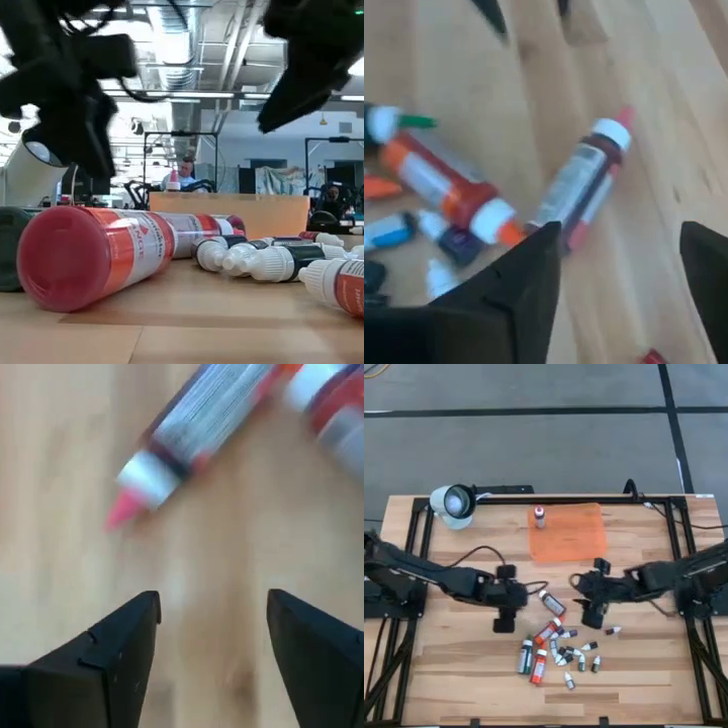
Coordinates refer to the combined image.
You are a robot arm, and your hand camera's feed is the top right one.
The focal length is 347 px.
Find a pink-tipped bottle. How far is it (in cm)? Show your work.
Pixel: (587, 182)
Edge pixels: (563, 167), (608, 192)
Size in the image = √((608 - 563)² + (192 - 167)²) = 51 px
Real size ≈ 3.5 cm
Distance = focal length × real size / size in the image = 347 × 3.5 / 51 = 23.8 cm
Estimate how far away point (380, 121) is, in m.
0.235
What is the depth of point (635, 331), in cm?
21.6
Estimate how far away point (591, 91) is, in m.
0.289
